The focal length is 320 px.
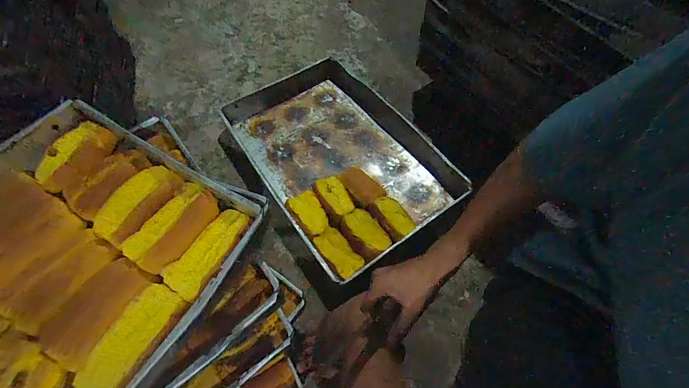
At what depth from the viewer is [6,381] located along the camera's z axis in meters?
0.327

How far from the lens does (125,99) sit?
3.189ft

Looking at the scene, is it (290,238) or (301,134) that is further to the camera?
(301,134)

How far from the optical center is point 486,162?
29.03 inches

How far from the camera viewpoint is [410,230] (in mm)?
735

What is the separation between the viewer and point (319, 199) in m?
0.772

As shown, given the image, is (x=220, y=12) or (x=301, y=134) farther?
(x=220, y=12)

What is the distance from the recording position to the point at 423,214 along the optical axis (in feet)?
2.525

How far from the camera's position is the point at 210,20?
1130 mm

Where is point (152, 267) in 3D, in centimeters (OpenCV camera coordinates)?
(-23.0, 8.8, 38.5)

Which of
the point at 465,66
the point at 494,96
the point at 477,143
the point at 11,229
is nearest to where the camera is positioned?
the point at 11,229

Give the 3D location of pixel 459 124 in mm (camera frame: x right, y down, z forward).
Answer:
(244, -148, 681)

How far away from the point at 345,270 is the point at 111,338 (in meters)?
0.419

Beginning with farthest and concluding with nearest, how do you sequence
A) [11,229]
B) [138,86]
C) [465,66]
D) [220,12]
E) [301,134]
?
[220,12], [138,86], [301,134], [465,66], [11,229]

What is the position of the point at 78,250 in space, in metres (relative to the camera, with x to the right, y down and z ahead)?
(-0.337, 0.071, 0.405)

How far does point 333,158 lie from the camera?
34.31 inches

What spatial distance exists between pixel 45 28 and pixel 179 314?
959 millimetres

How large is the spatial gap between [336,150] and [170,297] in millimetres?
602

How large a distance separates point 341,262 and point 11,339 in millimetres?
491

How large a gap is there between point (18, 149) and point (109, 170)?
151 millimetres

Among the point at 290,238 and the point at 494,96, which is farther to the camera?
the point at 290,238

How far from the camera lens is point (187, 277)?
1.208 ft

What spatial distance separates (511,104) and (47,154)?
0.785m
